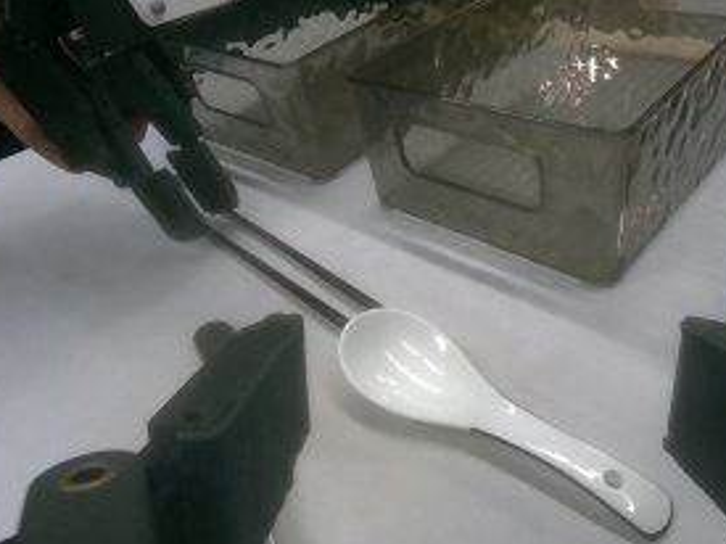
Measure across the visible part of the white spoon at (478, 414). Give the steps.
Real span ≈ 13.3 cm
Edge pixels: (346, 326), (656, 532)
Apparent span = √((656 − 346)² + (532 − 326)²) = 372 px
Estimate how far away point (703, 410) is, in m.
0.092
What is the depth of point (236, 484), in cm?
6.8
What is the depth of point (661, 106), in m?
0.221
